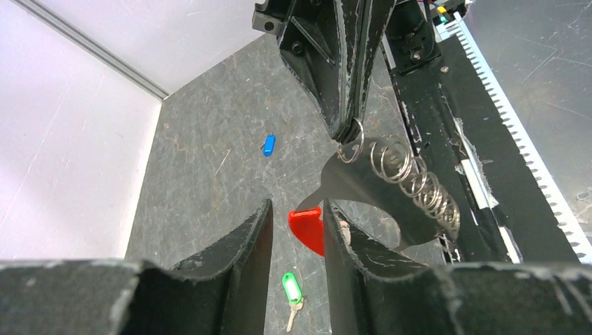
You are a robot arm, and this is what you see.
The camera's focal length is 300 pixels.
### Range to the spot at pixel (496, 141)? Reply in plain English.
I'd say 0.379 m.

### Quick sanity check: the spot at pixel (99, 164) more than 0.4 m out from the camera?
yes

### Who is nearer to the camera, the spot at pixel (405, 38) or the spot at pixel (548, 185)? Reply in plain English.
The spot at pixel (548, 185) is closer to the camera.

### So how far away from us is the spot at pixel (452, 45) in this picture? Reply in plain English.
I'd say 0.474 m.

